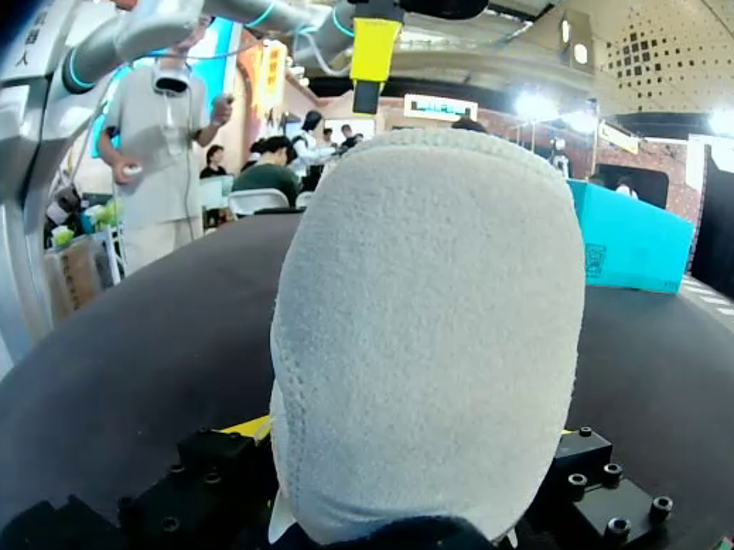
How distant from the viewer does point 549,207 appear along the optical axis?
0.054 metres

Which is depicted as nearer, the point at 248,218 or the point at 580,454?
the point at 580,454

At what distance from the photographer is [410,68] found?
17.161ft

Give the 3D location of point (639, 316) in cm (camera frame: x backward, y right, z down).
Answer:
(-24.3, 32.5, 3.9)

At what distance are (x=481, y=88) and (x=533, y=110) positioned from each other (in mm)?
1158

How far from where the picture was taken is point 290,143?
1.971 m

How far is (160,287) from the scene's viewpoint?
1.016 ft

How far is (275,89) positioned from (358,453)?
5.635 meters

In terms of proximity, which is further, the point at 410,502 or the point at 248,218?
the point at 248,218

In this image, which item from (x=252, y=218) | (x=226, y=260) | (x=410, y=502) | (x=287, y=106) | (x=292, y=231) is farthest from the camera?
(x=287, y=106)

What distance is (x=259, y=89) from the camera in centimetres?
396.6

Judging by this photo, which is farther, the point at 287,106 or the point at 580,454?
the point at 287,106

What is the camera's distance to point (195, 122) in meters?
0.892

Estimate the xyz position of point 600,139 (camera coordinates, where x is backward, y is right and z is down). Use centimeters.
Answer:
(-390.9, 424.9, -276.1)

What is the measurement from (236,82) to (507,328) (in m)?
5.056

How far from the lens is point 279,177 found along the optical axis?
5.428 ft

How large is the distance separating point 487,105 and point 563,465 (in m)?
6.568

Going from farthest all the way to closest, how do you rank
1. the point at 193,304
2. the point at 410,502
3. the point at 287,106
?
the point at 287,106 → the point at 193,304 → the point at 410,502

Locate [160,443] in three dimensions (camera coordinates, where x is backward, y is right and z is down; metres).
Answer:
(-0.110, -0.112, 0.083)

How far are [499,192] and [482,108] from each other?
6.516m

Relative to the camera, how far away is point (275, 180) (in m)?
1.653

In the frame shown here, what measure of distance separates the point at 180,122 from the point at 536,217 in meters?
1.200

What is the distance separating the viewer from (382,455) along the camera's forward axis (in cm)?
4.9
